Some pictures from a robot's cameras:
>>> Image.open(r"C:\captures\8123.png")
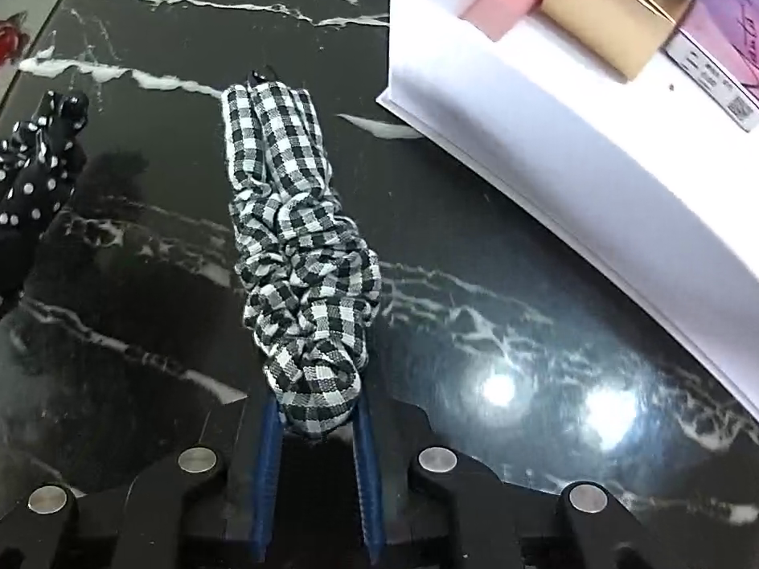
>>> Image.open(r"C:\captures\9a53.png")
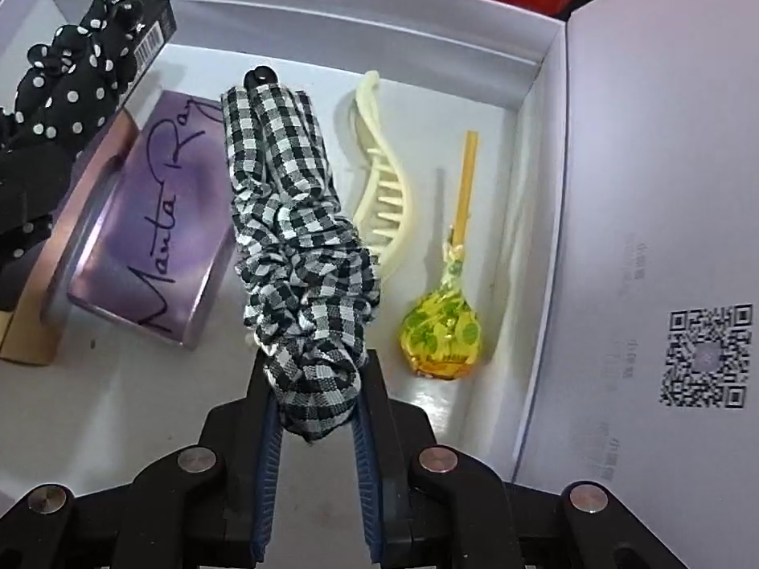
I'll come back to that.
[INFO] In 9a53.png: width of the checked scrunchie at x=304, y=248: 3 centimetres.
